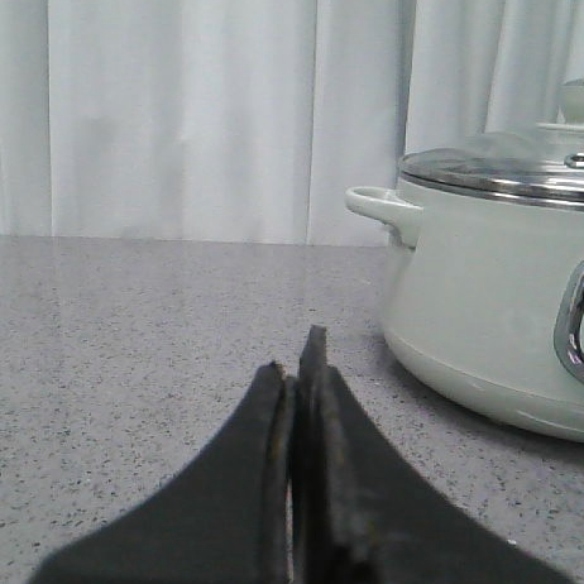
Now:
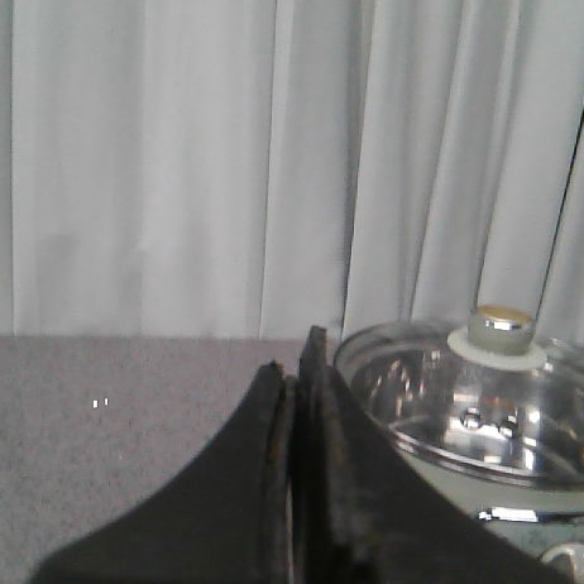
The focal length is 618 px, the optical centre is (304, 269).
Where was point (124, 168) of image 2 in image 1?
[163, 50]
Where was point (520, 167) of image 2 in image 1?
out of view
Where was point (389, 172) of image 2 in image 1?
[447, 49]
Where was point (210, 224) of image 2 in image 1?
[254, 112]
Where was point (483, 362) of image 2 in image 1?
[583, 128]
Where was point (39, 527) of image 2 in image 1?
[74, 354]
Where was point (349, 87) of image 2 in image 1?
out of view
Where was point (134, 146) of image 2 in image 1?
[174, 24]
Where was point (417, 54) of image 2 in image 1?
out of view
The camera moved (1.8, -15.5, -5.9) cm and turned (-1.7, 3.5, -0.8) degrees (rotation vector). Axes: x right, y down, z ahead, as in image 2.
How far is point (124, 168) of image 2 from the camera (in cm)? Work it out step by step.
Same point in image 1: (163, 50)
Lens distortion: small
With the camera's turn undone = (163, 50) rotated by (1.7, -3.5, 0.8) degrees = (124, 23)
Disparity in y = 23 - 168 = -145 px
Pixels from centre = 23 - 269 = -246 px
Depth = (focal length · move down - pixels from centre · move ahead) / disparity = (618 · (-15.5) - (-246) · (-5.9)) / (-145) = (-9579 - 1451.4) / (-145) = -11030.4 / (-145) = 76.1 cm
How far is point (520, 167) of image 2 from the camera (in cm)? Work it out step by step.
Same point in image 1: out of view, so can't triangulate
Depth ≈ 82.7 cm
